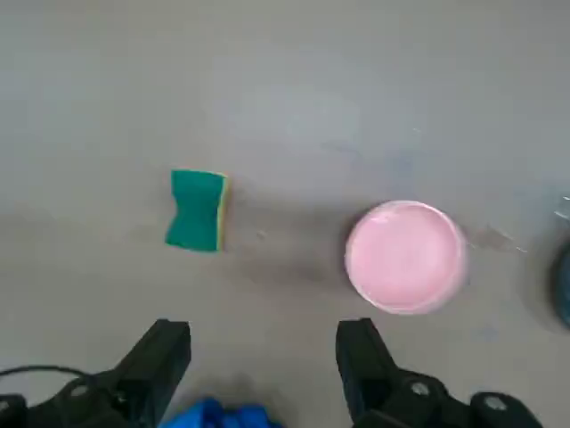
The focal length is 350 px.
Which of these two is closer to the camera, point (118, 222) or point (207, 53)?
point (207, 53)

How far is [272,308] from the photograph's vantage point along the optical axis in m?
0.480

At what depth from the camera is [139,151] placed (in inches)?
17.90

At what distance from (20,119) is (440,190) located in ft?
1.844

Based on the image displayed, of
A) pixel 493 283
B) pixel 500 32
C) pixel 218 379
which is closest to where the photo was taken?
pixel 500 32

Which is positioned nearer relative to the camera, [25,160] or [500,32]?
[500,32]

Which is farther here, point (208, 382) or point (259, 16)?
point (208, 382)

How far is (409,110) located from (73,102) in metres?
0.434

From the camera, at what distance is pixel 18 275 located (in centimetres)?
49.5

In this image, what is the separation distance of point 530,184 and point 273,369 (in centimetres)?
42.5

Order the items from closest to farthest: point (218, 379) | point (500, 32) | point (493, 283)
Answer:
point (500, 32) → point (493, 283) → point (218, 379)

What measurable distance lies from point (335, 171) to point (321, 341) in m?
0.237

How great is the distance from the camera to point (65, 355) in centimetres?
51.2

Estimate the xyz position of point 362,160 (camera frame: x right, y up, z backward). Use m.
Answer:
(0.095, 0.073, -0.441)

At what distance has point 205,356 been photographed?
0.498 metres

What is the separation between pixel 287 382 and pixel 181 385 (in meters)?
0.159

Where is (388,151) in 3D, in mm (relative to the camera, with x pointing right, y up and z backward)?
(128, 85, -437)

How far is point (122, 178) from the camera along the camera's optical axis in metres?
0.462

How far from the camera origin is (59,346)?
51.0 cm

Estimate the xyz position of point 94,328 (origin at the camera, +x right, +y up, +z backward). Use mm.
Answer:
(-283, -163, -502)

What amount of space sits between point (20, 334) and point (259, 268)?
1.243ft

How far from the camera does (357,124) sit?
0.434m

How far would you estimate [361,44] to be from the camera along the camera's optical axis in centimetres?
41.9
